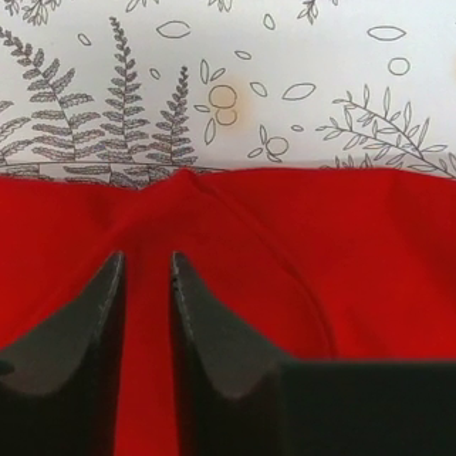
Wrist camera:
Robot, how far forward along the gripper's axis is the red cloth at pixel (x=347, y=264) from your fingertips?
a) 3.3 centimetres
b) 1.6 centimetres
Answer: b) 1.6 centimetres
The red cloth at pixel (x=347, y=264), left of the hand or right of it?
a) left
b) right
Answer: b) right
